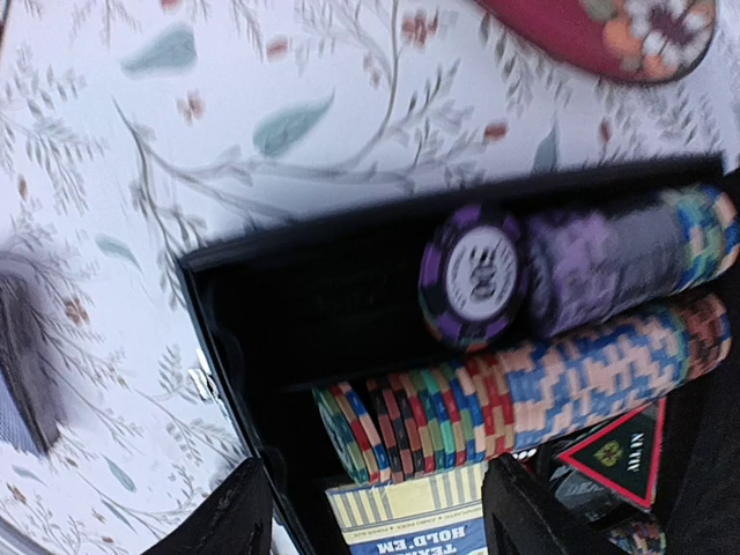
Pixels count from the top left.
In this photo, does pixel (x=568, y=41) lie less than 7 inches from the point the shot was taken from? Yes or no?
yes
Tell me the distance from the camera to pixel (x=68, y=124). Give it in inches.
roughly 4.8 inches
which one closer to camera, pixel (x=84, y=350) or pixel (x=43, y=142)?
pixel (x=43, y=142)
If you stretched a string from pixel (x=84, y=350) straight to pixel (x=256, y=74), how long would it be, in inches?
roughly 5.5 inches
please estimate depth for pixel (x=302, y=380)
Give it in inches.
roughly 5.1 inches
Camera-to-pixel (x=256, y=74) range, in inches?
roughly 4.9 inches
How far is pixel (x=362, y=253) from where the picture was taken, in inches?
roughly 5.3 inches
how far between pixel (x=568, y=41) and pixel (x=362, y=253)
Give it in inches.
roughly 4.2 inches
